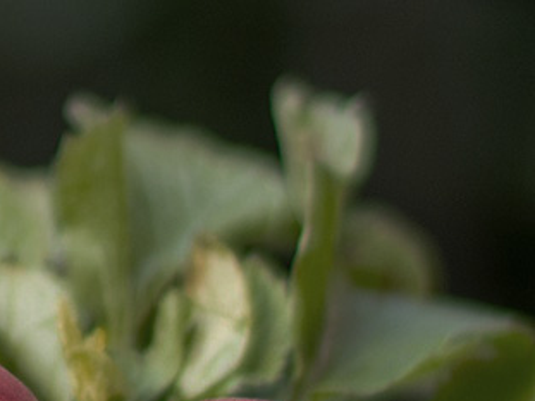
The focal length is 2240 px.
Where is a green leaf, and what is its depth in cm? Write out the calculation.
Pixel: (319, 200)
Endpoints: (298, 393), (322, 97)
Size in the image = sqrt((322 - 298)**2 + (393 - 97)**2) = 297 px
Real size ~ 3.7 cm
Depth = focal length * real size / size in the image = 2240 * 3.7 / 297 = 27.9 cm
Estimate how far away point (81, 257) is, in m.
0.281
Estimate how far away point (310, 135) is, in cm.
29.1
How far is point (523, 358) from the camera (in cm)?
28.0
